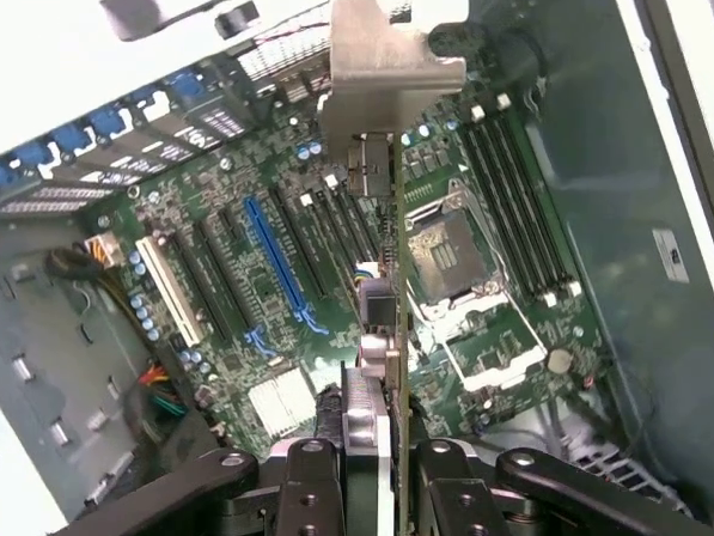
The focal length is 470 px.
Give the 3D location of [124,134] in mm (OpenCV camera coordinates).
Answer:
(-117, -67, 233)

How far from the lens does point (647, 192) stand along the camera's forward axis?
0.239m

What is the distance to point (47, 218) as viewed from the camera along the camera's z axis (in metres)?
0.305

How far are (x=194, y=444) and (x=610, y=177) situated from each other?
12.17 inches

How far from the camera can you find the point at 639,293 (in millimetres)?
296

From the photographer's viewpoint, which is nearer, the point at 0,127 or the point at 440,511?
the point at 440,511

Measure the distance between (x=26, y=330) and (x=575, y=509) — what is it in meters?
0.271

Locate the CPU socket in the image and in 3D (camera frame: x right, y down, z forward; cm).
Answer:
[449,257], at (6.9, -0.8, 35.8)

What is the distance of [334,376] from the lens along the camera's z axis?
36.6 centimetres

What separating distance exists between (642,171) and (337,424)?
0.205 m

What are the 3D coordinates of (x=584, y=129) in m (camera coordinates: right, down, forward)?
(0.132, -0.080, 0.275)

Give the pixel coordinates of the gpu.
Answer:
(391, 274)

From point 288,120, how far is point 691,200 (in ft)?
0.814

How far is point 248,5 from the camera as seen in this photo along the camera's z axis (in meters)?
0.190

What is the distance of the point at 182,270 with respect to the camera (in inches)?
13.76

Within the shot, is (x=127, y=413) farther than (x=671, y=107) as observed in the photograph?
Yes

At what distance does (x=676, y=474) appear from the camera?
0.354 metres

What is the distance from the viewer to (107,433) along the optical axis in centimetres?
27.4

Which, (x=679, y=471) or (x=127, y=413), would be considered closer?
(x=127, y=413)

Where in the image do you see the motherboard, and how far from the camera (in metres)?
[239, 321], 0.356 metres
